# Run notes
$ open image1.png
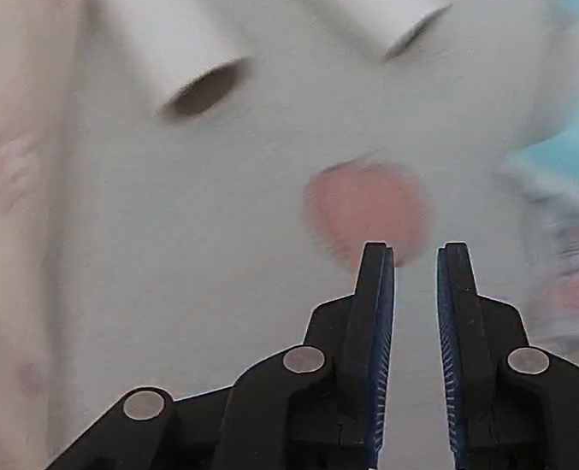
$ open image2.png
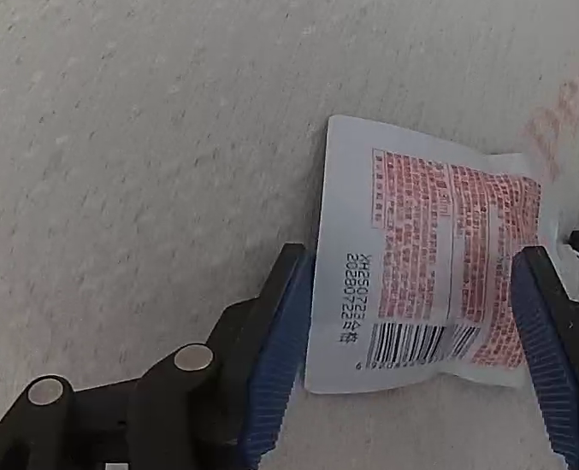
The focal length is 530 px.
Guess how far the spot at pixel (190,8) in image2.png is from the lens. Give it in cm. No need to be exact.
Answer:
12
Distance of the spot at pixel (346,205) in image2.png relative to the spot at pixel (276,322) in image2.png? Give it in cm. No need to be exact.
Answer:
4
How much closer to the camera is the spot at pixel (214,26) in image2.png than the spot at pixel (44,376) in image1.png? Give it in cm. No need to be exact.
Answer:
9
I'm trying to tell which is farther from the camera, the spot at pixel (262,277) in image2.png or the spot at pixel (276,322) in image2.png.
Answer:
spot at pixel (262,277) in image2.png
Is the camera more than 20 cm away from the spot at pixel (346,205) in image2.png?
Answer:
no
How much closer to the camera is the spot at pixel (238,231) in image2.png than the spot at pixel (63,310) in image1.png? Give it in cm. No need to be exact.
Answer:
10
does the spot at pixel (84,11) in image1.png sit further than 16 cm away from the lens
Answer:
yes
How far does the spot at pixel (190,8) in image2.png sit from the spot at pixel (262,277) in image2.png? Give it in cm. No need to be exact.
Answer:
7
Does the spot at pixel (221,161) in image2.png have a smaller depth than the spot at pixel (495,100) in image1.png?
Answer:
yes
